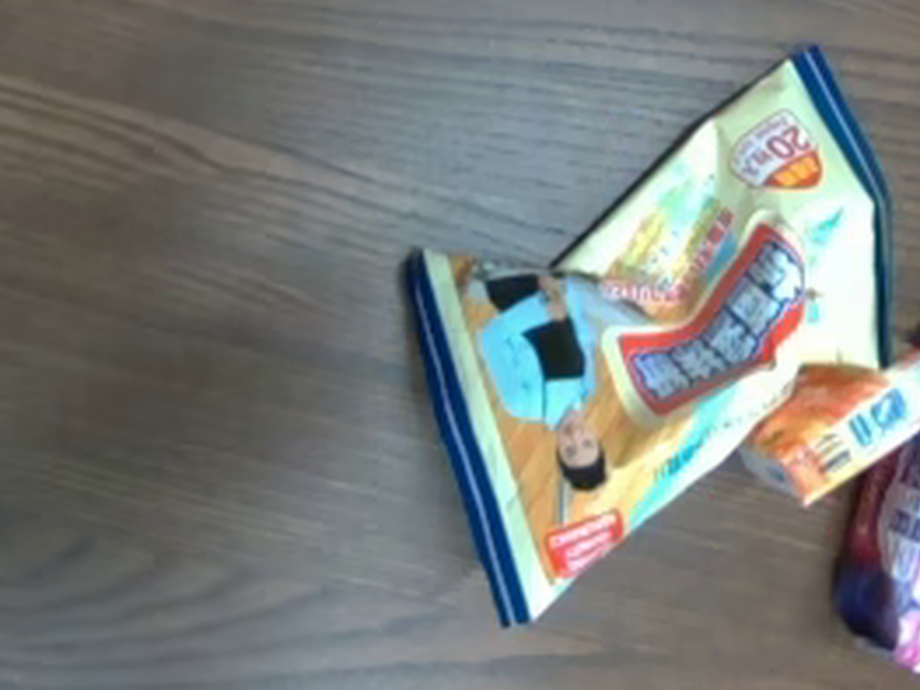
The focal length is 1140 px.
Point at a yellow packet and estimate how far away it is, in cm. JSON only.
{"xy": [610, 359], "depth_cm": 41.9}
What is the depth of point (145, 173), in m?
0.439
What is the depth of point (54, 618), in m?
0.429
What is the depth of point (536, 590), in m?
0.392
